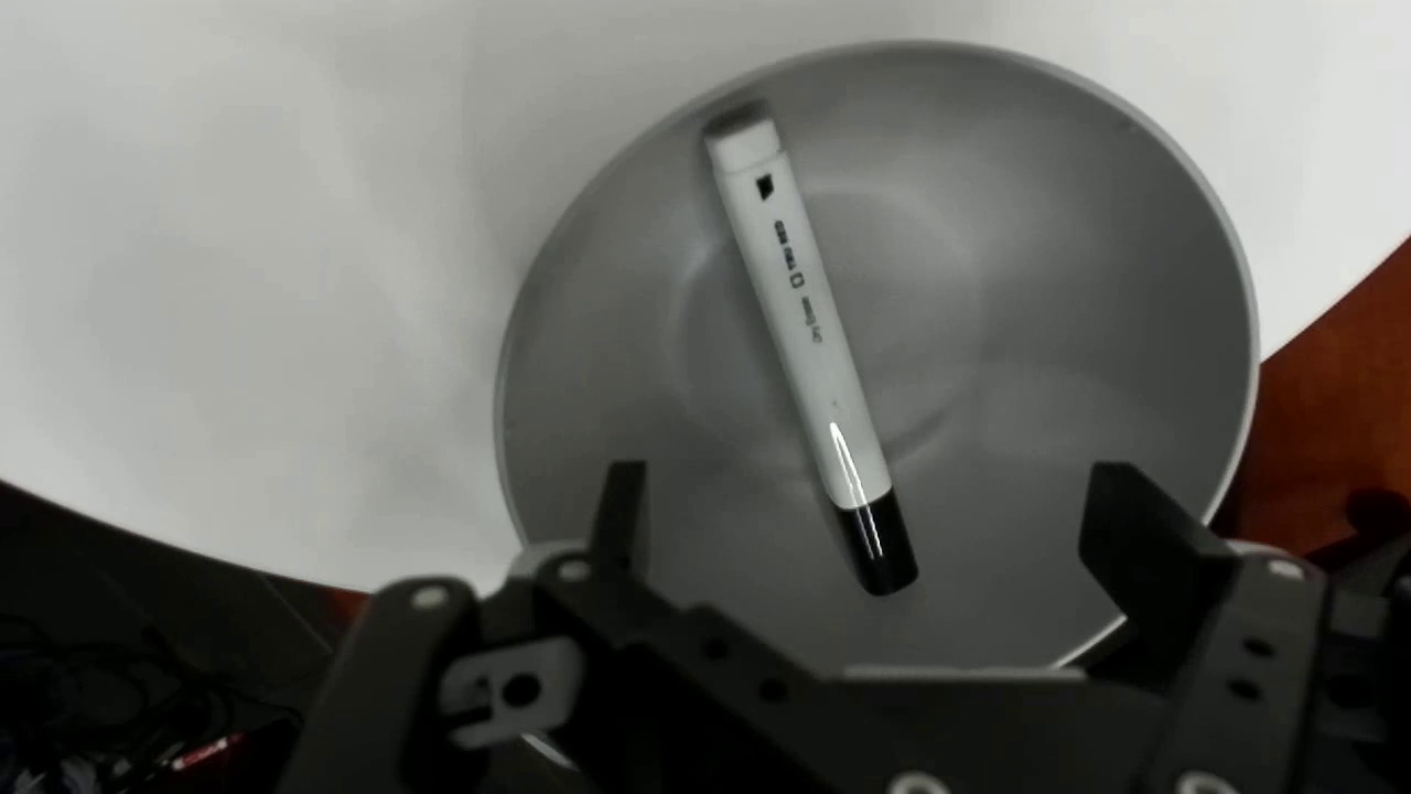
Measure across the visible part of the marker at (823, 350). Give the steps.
True size ≈ 1.6 cm
Opposite edges: (783, 364), (847, 342)
Size in pixels = √((847 − 783)² + (364 − 342)²) = 68 px
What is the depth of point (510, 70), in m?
0.204
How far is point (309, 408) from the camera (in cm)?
23.7
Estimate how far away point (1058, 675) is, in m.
0.097
